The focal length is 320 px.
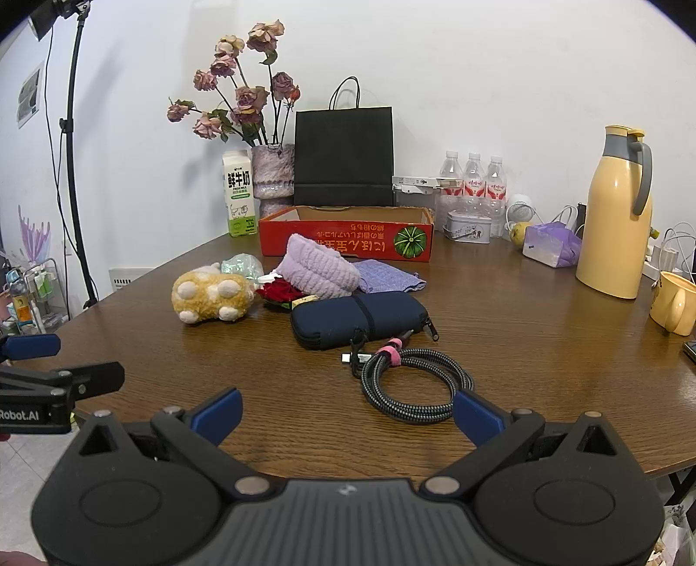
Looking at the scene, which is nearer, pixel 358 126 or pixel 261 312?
pixel 261 312

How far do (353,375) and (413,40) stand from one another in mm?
907

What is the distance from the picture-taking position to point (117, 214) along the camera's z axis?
104.3 cm

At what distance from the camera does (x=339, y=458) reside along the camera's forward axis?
0.641 feet

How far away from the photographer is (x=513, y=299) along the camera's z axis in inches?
16.70

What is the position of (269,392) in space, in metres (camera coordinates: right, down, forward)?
(-0.065, 0.065, 0.255)

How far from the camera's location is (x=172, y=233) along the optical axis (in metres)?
1.039

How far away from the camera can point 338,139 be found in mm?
720

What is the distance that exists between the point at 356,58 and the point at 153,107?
2.450ft

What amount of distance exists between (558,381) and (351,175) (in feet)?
2.201

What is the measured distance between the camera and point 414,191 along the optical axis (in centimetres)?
73.3

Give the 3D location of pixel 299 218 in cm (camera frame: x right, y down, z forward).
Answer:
(-12.6, -24.6, 79.9)

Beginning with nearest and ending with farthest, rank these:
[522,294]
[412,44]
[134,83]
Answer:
[522,294] < [412,44] < [134,83]

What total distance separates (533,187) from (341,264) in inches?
28.38

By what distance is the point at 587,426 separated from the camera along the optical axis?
0.226 feet

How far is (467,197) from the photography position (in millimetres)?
775

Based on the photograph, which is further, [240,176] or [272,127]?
[272,127]

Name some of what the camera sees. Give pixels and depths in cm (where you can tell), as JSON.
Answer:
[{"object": "pouch", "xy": [358, 317], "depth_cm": 32.0}, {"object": "cable", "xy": [413, 385]}]
